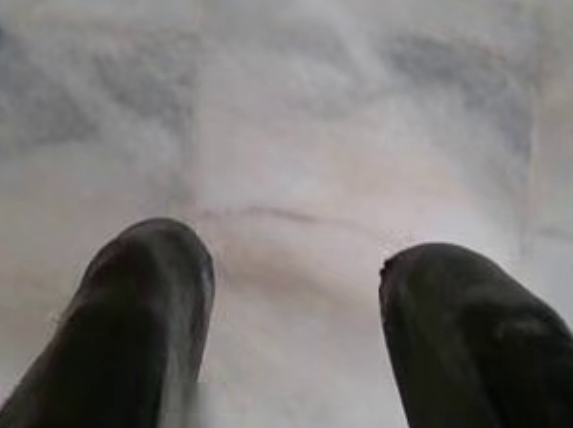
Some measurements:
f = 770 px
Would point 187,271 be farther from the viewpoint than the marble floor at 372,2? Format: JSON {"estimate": false}
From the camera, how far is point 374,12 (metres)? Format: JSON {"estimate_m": 0.659}
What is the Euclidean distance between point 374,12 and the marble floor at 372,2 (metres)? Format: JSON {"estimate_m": 0.008}
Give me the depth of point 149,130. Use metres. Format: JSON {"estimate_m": 0.649}
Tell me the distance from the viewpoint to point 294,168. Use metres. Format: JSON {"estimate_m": 0.654}
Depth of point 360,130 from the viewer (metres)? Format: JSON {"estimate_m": 0.658}
